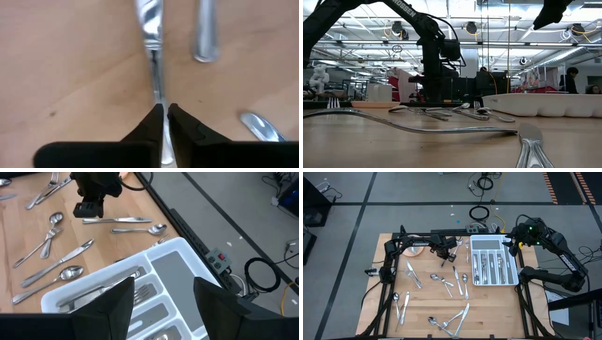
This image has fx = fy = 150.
**How far should the hand move laterally to line up with the knife located at <118, 219> (inches)? Positive means right.**
-5

**Along the approach axis only, how far from the fingertips to the knife located at <118, 219> (inches)?**
17

**The spoon located at <139, 230>: left or right of the hand?**
left

